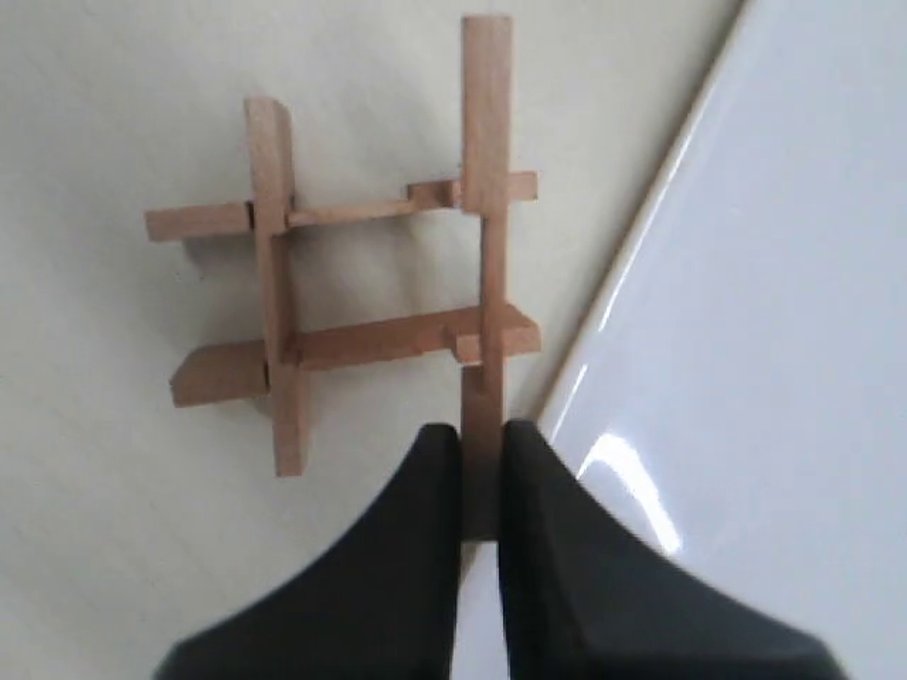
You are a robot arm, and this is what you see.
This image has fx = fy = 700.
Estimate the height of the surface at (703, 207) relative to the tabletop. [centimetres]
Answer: 0.0 centimetres
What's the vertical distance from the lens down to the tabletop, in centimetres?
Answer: 16.2 centimetres
